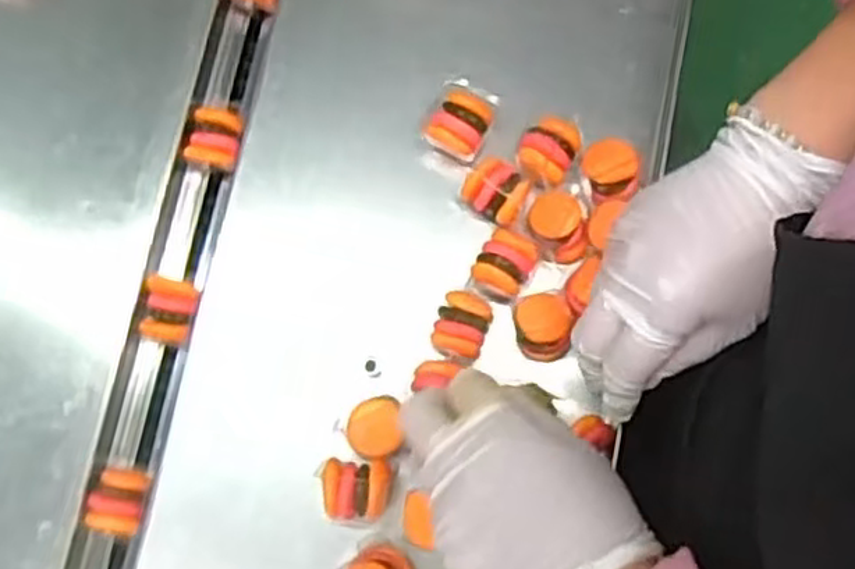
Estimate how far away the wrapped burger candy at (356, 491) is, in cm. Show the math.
Edge pixels: (319, 477), (394, 477)
Real size ≈ 3.8 cm
Apparent size = 394 - 319 = 75 px
Focal length ≈ 920 px
Depth = focal length × real size / apparent size = 920 × 3.8 / 75 = 46.6 cm
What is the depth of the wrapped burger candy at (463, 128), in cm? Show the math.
Edge pixels: (475, 88), (440, 156)
Real size ≈ 4.1 cm
Apparent size = √((475 - 440)² + (156 - 88)²) = 76 px
Depth = focal length × real size / apparent size = 920 × 4.1 / 76 = 49.6 cm
